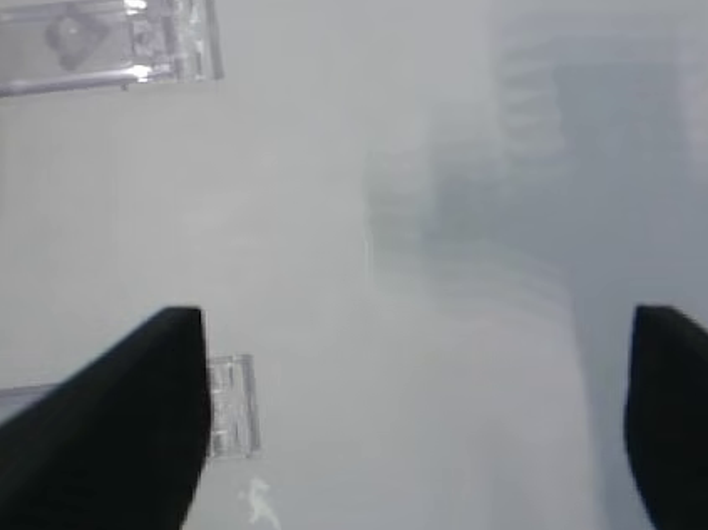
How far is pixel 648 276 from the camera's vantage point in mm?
324

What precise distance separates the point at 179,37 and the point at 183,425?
23.6 cm

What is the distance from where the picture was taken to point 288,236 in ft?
1.07

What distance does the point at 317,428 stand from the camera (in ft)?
1.10

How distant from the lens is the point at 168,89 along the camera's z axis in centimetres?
32.1

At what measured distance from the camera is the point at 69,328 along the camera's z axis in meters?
0.33

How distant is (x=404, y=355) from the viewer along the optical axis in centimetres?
33.2

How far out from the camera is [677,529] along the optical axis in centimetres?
10.4

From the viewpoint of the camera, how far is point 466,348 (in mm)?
331

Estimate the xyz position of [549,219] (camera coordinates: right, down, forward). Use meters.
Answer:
(0.079, -0.018, 0.323)

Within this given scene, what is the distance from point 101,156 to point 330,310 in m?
0.11

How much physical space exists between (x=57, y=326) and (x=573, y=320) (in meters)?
0.20

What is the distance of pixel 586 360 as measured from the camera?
33.0 centimetres

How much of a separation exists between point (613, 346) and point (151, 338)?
257 millimetres

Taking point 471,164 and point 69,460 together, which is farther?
point 471,164

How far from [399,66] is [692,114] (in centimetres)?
11.9

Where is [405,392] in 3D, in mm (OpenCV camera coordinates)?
(21, 51, 334)

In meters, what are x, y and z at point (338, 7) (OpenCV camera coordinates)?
(-0.006, -0.101, 0.314)

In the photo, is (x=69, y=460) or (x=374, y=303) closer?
(x=69, y=460)

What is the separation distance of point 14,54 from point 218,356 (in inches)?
5.53

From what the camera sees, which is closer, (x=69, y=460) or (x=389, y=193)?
(x=69, y=460)
